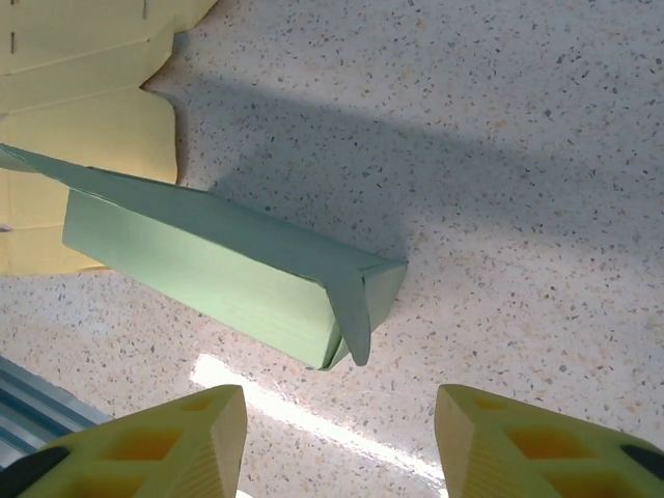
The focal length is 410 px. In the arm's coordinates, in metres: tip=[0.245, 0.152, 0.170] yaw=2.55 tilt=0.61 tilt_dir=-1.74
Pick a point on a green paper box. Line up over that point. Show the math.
Green paper box: pixel (301, 291)
Spot straight below the gripper: (412, 332)
Gap right in the picture ≈ -0.031 m
Gap up in the picture ≈ 0.026 m
Picture right, in the arm's axes = (cos(yaw), sin(yaw)) = (cos(2.55), sin(2.55)) = (-0.830, 0.558)
Picture up, in the arm's axes = (-sin(yaw), cos(yaw)) = (-0.558, -0.830)
Move = gap right · picture right + gap up · picture up = -0.031 · (-0.830, 0.558) + 0.026 · (-0.558, -0.830) = (0.011, -0.039) m
New position = tip + move = (0.245, 0.152) + (0.011, -0.039) = (0.256, 0.113) m
Length of the move = √(0.011² + (-0.039)²) = 0.041 m
Lined up before the move (within 0.02 m)? 0.041 ≥ 0.02, so no
